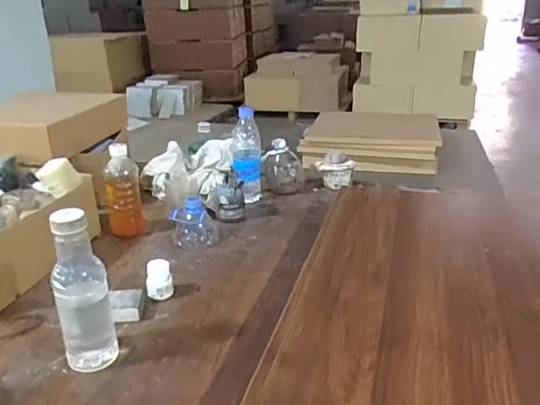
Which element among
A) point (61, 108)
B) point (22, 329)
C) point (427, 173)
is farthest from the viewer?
point (427, 173)

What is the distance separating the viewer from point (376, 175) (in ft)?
6.722

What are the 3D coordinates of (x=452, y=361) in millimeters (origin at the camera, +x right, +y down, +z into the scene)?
(204, 177, 569)

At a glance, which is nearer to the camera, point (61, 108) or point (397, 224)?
point (397, 224)

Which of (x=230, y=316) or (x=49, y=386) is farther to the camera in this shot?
(x=230, y=316)

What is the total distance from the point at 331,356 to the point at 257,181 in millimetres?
610

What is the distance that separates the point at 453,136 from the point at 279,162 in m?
1.175

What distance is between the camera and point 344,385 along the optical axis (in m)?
0.536

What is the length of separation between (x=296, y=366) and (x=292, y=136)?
1.988 m

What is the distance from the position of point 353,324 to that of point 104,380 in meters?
0.313

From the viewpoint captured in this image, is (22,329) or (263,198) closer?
(22,329)

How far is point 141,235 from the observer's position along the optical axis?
101.0cm

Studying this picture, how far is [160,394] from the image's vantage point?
0.605 meters

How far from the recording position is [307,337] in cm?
60.3

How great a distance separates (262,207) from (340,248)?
369 millimetres

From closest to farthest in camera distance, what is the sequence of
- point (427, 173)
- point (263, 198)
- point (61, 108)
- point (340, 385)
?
point (340, 385)
point (263, 198)
point (61, 108)
point (427, 173)

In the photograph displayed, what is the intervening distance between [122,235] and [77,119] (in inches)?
19.09

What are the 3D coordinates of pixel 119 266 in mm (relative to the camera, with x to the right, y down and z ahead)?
(-260, 110, 880)

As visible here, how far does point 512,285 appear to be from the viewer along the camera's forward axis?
70.4cm

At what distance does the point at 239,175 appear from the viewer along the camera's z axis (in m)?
1.102

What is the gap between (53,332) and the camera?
0.709m

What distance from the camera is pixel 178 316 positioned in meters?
0.742

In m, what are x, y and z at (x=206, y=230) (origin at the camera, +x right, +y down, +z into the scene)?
(-0.120, 0.053, 0.970)
